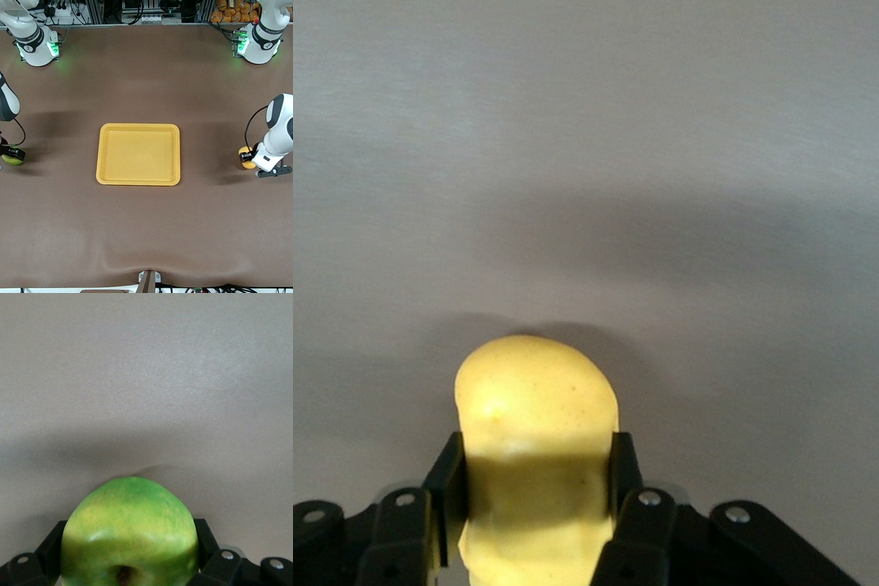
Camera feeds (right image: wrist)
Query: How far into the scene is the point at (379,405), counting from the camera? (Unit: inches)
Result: 7.2
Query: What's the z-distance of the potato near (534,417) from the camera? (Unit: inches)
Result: 5.2
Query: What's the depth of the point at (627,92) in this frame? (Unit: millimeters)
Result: 162
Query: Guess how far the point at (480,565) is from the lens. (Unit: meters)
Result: 0.135
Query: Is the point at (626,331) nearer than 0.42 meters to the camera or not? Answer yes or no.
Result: yes
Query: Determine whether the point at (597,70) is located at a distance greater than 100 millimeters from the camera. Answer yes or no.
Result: yes
